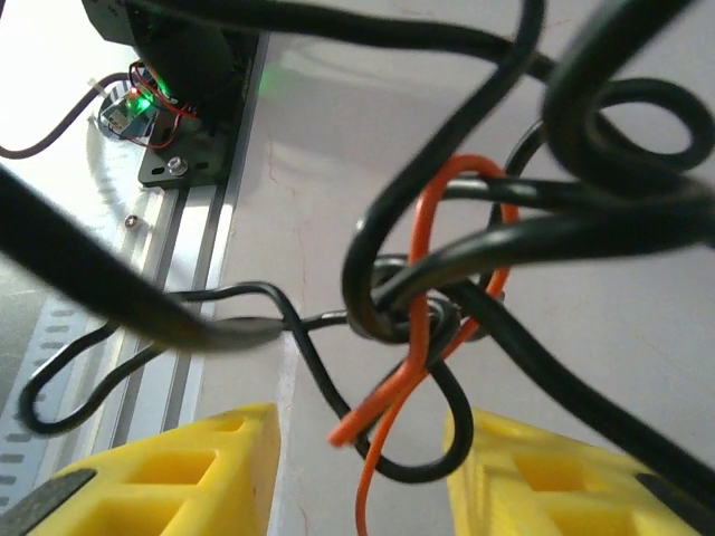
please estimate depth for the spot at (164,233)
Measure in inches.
11.8
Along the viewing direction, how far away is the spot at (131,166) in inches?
13.3
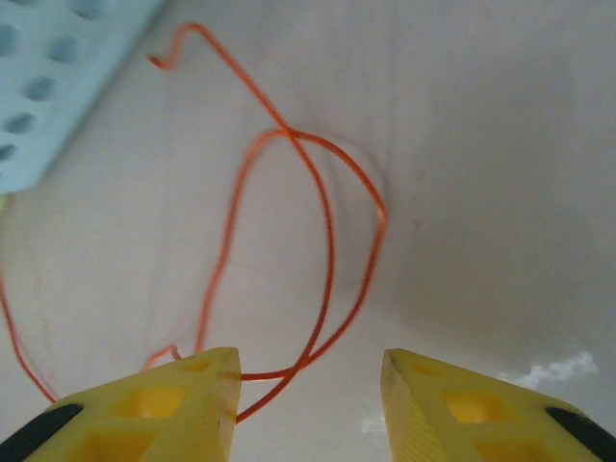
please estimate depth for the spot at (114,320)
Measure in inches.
6.1
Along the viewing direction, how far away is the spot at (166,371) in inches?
3.1
